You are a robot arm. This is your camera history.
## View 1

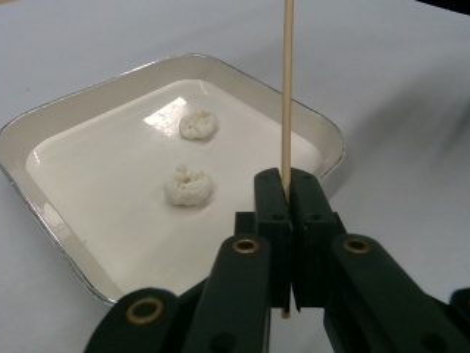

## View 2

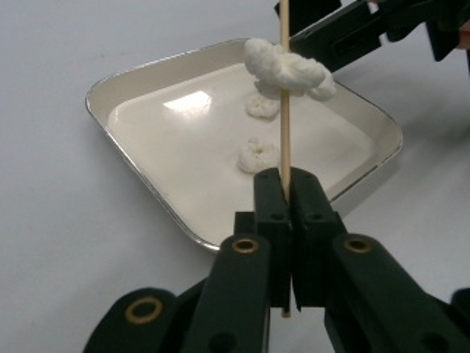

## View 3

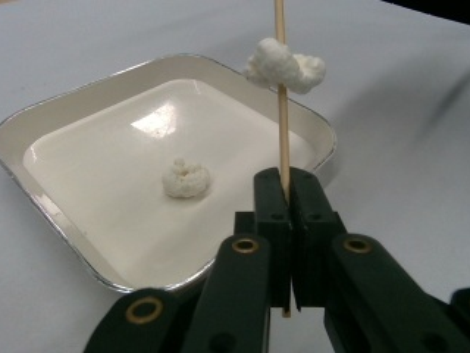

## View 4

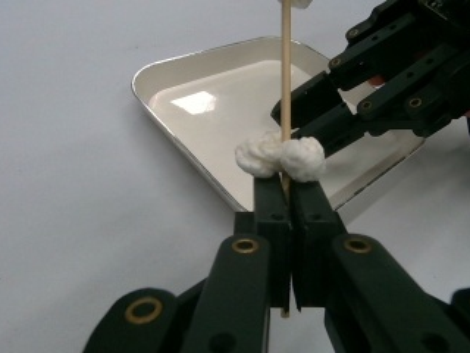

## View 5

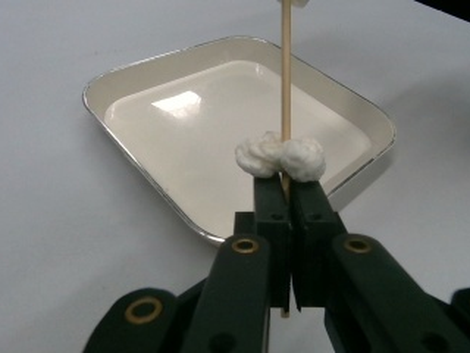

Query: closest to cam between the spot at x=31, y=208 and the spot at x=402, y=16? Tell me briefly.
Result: I'd say the spot at x=31, y=208.
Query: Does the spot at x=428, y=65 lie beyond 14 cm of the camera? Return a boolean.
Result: True
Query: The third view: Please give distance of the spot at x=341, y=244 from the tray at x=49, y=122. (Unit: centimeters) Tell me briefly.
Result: About 19.6 cm apart.
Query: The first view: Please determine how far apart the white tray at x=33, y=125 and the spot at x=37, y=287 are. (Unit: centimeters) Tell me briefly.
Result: Close to 9.8 cm.
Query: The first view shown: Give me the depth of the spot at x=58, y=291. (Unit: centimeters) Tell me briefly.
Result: That's 13.7 cm.
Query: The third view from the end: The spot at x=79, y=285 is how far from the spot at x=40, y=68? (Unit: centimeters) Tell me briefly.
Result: Around 20.1 cm, point to point.
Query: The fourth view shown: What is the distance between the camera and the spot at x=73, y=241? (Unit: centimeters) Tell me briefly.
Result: The camera is 14.3 cm from the spot at x=73, y=241.
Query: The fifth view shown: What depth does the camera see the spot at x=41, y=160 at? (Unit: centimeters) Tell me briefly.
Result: Estimated at 17.4 cm.
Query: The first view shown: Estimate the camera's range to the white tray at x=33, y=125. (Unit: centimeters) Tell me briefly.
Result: The white tray at x=33, y=125 sits about 19.0 cm away.
